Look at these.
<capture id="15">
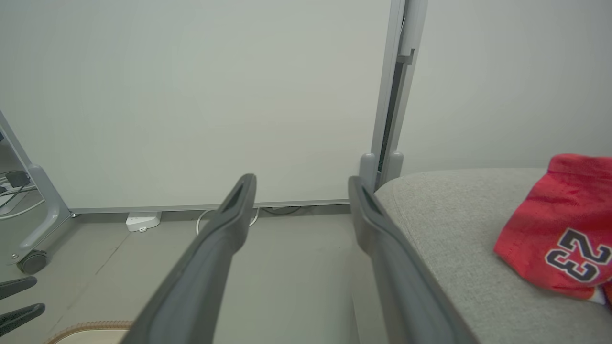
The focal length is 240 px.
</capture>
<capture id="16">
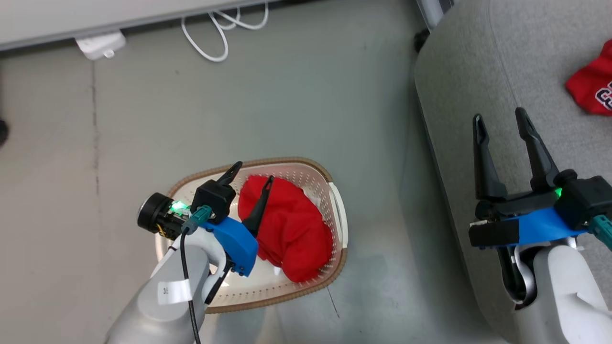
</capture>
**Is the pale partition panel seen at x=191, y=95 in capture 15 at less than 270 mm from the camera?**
no

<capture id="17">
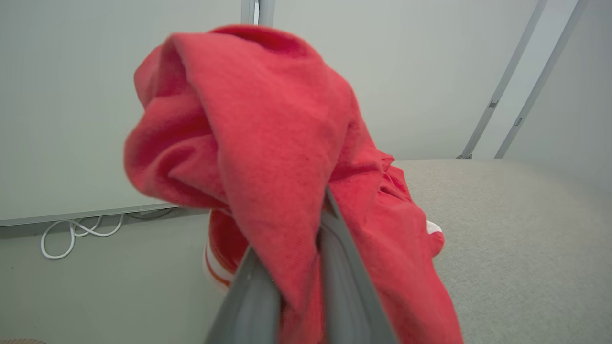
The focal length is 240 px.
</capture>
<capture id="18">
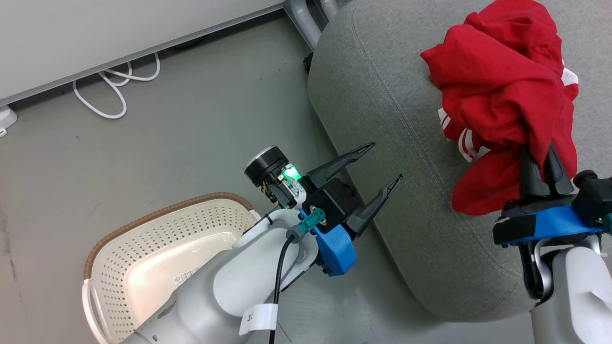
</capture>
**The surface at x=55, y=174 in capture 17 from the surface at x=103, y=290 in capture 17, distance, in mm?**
313 mm

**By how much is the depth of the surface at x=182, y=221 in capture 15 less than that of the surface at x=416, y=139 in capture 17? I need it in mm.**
239 mm

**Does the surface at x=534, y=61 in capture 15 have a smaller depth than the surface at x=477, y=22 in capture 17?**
yes

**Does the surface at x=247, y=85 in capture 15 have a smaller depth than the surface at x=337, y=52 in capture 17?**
yes

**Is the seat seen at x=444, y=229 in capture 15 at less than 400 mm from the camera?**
yes

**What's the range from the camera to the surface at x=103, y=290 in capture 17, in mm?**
539 mm

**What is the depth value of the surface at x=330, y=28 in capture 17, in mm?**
639 mm

